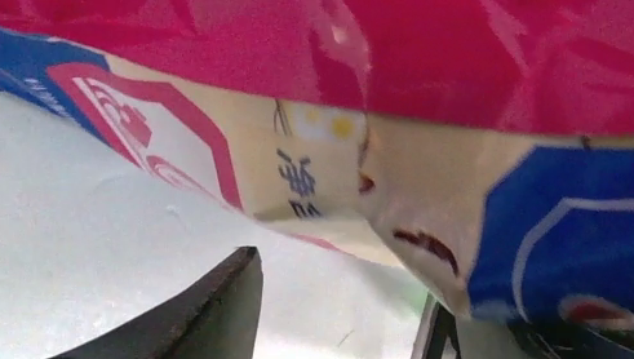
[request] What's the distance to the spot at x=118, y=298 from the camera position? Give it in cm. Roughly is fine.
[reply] 18 cm
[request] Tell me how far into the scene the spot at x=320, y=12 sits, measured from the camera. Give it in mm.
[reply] 68 mm
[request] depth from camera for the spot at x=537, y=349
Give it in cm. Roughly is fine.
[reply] 8 cm
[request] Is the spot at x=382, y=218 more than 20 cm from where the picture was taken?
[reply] nope
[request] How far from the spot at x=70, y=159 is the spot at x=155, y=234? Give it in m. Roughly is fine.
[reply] 0.04 m
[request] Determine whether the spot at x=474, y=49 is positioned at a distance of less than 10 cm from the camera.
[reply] yep
